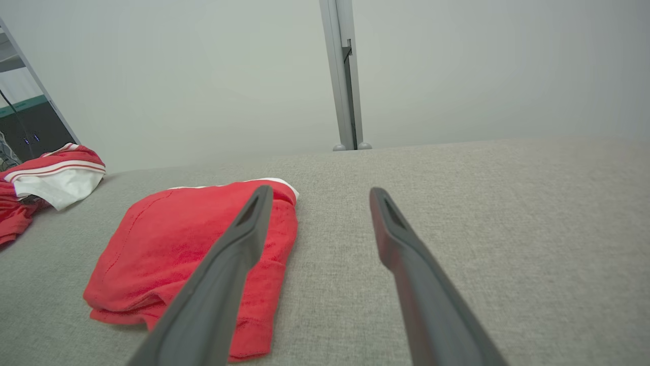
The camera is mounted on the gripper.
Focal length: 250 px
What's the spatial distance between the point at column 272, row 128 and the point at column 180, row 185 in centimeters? approx. 36.8 cm
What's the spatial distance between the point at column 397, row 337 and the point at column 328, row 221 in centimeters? approx. 11.9 cm
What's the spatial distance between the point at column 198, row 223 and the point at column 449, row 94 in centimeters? approx. 60.0 cm
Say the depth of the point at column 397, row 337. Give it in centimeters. approx. 15.2 cm
